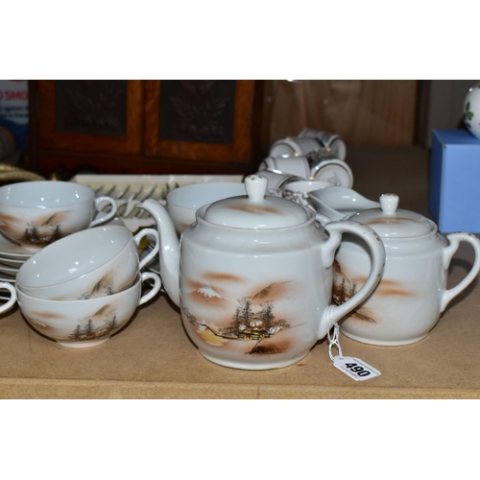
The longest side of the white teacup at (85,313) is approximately 10.9 cm.
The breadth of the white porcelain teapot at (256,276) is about 16.9 cm.
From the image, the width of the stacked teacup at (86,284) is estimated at 9.1 cm.
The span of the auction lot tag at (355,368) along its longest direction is 4.0 cm.
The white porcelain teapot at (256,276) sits 84.3 cm from the camera.
